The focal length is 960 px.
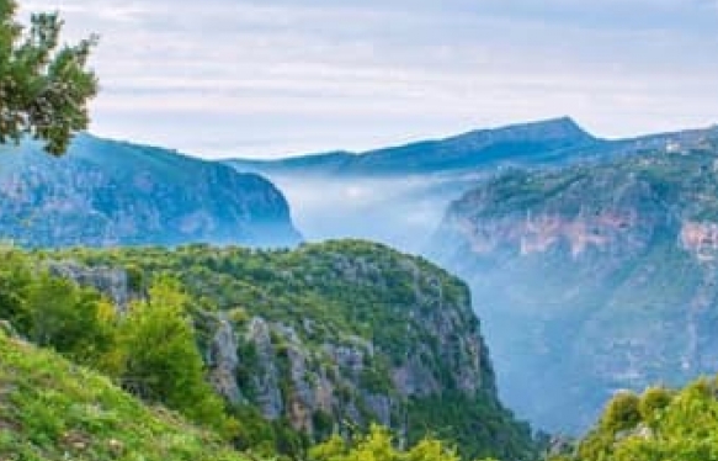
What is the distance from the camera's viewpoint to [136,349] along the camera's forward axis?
45.3m

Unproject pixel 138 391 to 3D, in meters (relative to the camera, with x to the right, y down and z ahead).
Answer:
(-9.71, 7.08, 42.20)

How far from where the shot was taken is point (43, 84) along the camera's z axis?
10.2 meters

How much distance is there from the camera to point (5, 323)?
26.7 metres

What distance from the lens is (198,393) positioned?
4500 cm

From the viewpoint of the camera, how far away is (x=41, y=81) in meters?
10.2

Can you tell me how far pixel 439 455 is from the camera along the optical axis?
4035 cm

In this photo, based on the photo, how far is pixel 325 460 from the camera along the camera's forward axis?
5096 centimetres

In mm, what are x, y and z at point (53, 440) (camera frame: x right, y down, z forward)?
(-4714, 3241, 14785)

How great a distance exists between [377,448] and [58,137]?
107ft

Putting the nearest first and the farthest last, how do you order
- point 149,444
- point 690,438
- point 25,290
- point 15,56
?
point 15,56, point 149,444, point 690,438, point 25,290

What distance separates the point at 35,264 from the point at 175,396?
98.5 feet

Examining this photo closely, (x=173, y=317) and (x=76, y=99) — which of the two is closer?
(x=76, y=99)

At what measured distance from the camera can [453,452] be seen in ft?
138

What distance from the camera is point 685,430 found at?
2467cm

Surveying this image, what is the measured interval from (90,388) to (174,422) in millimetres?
3039

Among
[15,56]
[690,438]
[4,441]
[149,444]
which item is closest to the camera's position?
[15,56]

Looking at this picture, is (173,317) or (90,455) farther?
(173,317)

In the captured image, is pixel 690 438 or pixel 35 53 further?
pixel 690 438

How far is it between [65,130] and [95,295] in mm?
49917

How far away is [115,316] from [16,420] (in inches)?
1708

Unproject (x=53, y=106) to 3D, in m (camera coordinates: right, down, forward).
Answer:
(-3.35, -1.36, 10.50)

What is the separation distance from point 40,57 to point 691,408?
63.9ft
